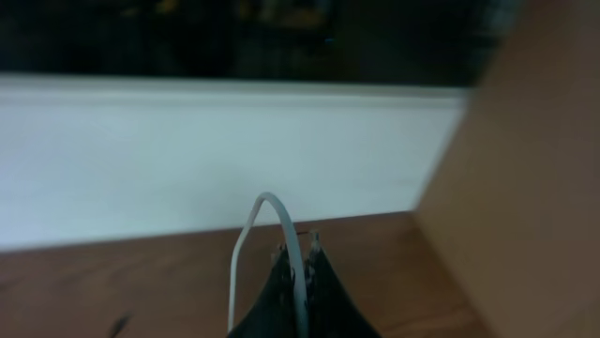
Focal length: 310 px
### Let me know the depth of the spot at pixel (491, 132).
64.6cm.

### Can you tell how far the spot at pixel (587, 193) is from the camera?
48.6cm.

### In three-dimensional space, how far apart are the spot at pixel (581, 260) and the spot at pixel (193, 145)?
71.8cm.

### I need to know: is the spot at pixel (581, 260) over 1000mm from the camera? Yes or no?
No.

